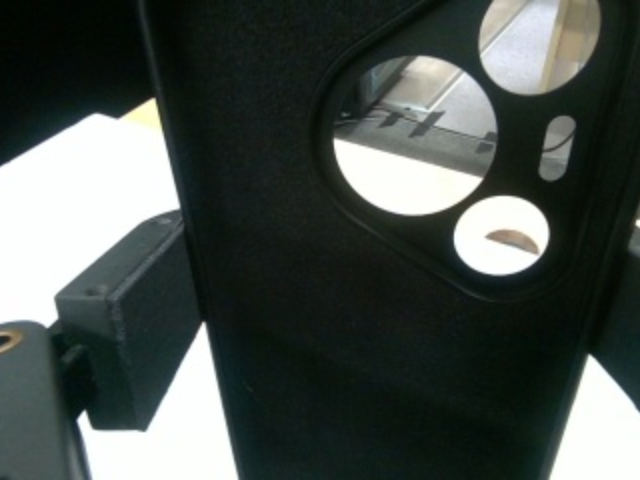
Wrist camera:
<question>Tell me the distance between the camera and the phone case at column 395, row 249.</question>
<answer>About 7.5 centimeters.</answer>
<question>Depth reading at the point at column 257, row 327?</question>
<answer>About 8.5 centimeters.</answer>
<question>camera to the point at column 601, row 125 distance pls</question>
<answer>About 6.1 centimeters.</answer>
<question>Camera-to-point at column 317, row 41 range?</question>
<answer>About 6.3 centimeters.</answer>
